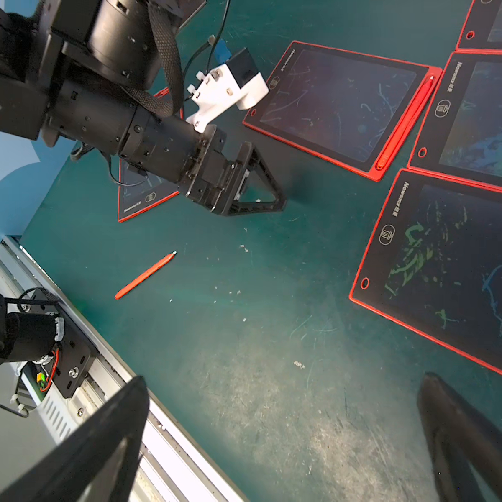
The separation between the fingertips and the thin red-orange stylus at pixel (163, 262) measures thirty-six centimetres.
